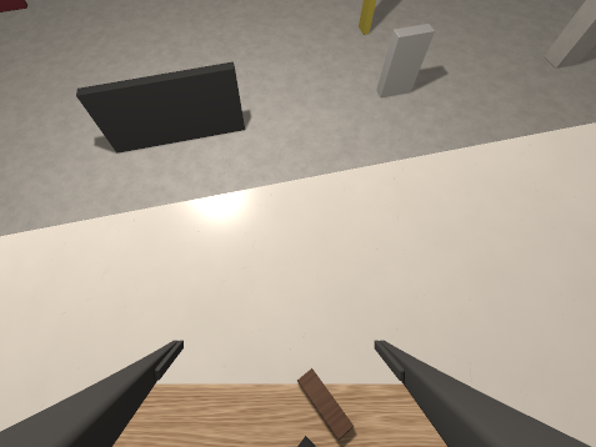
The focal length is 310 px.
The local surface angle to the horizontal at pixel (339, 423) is 1°.
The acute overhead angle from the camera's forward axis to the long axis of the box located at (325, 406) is 40°.
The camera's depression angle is 61°.
